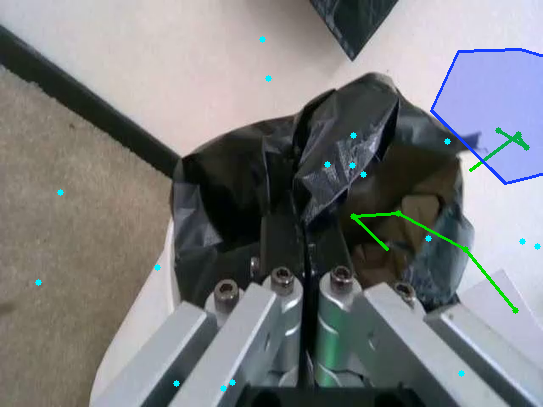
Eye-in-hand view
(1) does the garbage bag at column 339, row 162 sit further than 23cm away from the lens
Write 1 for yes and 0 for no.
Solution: 0
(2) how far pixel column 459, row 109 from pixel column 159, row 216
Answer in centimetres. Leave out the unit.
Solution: 68.2
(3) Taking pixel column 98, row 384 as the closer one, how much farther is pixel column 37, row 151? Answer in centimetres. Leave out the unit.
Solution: 11.1
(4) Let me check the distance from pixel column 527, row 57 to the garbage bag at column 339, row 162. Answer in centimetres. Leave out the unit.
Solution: 70.3
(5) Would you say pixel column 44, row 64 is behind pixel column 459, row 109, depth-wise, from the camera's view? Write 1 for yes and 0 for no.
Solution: 0
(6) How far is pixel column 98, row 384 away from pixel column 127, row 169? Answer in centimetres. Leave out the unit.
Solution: 32.6
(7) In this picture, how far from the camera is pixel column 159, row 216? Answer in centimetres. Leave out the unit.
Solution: 56.5
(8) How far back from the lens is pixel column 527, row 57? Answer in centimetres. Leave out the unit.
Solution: 56.0
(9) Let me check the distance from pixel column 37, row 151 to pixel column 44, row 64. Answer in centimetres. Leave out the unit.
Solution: 12.4
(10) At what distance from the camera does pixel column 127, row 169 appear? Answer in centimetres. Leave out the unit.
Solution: 56.3
